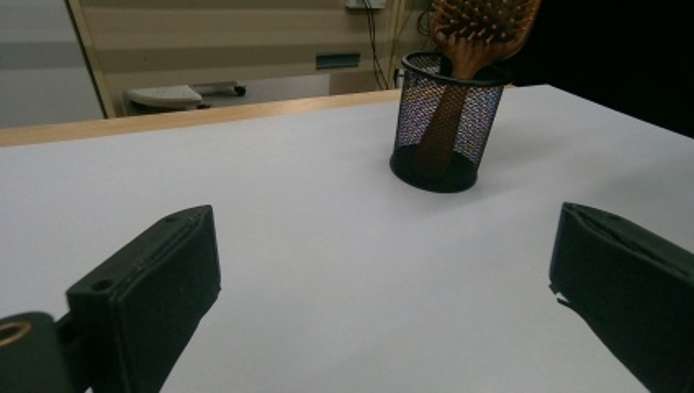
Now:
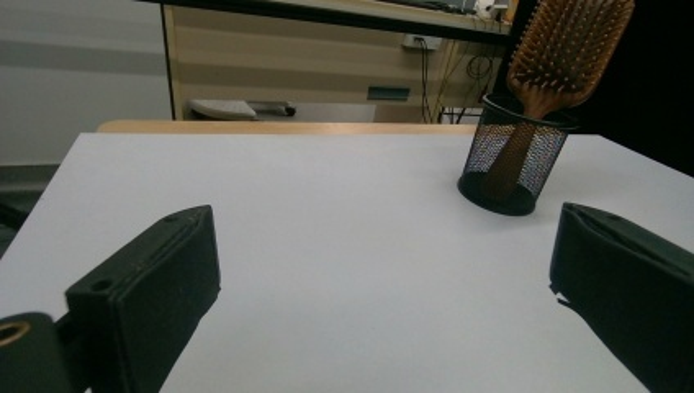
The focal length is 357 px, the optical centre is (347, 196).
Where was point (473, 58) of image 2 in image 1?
[422, 13]
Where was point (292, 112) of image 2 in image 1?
[242, 91]
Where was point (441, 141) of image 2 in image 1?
[374, 112]
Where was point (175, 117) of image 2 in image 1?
[107, 114]
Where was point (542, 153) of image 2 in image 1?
[477, 116]
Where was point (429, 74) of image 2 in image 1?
[378, 35]
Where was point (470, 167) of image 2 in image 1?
[400, 142]
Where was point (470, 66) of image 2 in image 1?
[420, 22]
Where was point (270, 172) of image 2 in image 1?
[163, 178]
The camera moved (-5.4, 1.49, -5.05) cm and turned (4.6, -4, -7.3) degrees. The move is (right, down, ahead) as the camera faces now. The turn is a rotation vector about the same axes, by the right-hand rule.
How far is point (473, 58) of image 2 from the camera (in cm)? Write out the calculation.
Same point in image 1: (422, 13)
Lens distortion: small
With the camera's turn undone = (422, 13) rotated by (-4.6, 4, 7.3) degrees = (466, 57)
Parallax in x = 466 - 473 = -7 px, too small to triangulate
Depth by eye ≈ 164.8 cm
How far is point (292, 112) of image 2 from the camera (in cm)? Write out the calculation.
Same point in image 1: (242, 91)
Lens distortion: small
With the camera's turn undone = (242, 91) rotated by (-4.6, 4, 7.3) degrees = (282, 112)
Parallax in x = 282 - 292 = -10 px
Pixels from centre = 282 - 347 = -65 px
Depth = (focal length · move right - pixels from centre · move ahead) / parallax = (357 · (-5.4) - (-65) · (-5.05)) / (-10) = (-1927.8 - 328.25) / (-10) = -2256.05 / (-10) = 225.6 cm
